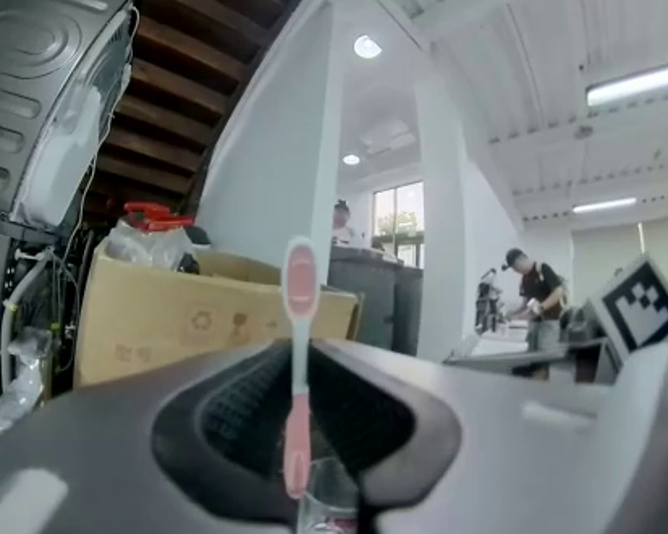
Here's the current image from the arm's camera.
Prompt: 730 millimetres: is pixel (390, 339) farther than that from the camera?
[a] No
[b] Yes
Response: [b] Yes

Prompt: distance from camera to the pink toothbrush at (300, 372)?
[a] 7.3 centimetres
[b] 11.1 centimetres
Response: [b] 11.1 centimetres

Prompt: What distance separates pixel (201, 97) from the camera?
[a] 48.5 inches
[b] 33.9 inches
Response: [a] 48.5 inches

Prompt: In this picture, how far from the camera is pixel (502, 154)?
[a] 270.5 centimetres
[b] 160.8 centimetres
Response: [a] 270.5 centimetres

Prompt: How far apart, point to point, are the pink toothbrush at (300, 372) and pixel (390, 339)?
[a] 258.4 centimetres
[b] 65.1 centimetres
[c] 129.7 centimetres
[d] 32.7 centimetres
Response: [c] 129.7 centimetres

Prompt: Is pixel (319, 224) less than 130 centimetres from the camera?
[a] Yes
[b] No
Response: [a] Yes

